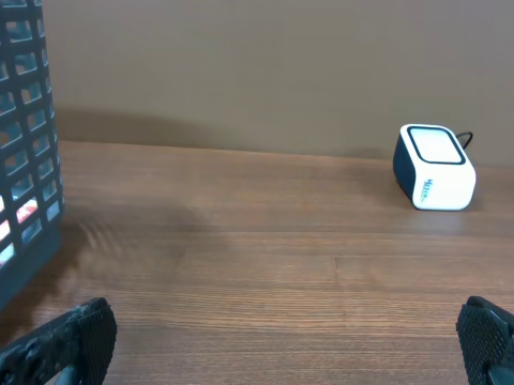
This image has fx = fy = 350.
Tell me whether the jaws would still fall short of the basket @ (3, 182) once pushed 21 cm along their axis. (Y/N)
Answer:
N
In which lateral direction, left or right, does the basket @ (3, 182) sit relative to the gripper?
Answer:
left
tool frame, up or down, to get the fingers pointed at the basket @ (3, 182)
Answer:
down
